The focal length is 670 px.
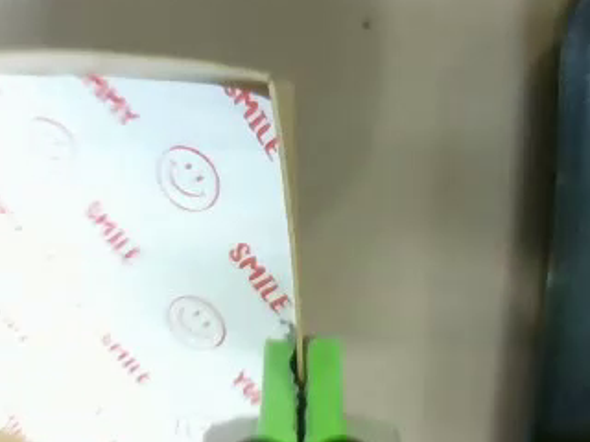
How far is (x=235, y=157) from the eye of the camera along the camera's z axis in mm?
153

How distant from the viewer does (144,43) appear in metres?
0.233

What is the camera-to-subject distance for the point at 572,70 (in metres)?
0.197

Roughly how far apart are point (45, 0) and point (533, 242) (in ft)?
0.680

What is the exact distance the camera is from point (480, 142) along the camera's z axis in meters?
0.234

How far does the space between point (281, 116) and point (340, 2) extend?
93 mm

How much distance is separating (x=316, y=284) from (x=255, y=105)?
0.423 feet

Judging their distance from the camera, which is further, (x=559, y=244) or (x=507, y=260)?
(x=507, y=260)

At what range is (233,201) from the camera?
159 mm

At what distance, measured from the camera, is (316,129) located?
0.784 feet

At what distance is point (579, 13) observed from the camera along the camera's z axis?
184 mm

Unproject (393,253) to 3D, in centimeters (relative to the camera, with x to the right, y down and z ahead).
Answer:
(3.8, 1.2, 25.4)

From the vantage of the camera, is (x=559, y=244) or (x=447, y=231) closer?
(x=559, y=244)

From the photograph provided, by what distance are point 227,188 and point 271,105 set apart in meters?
0.025

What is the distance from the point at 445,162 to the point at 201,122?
0.115 m

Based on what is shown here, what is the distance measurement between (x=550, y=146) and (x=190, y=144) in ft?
0.459

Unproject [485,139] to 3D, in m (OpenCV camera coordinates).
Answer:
(0.069, -0.029, 0.233)

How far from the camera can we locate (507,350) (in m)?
0.266

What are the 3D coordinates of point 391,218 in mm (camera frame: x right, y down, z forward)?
(36, -1, 249)

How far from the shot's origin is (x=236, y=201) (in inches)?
6.26
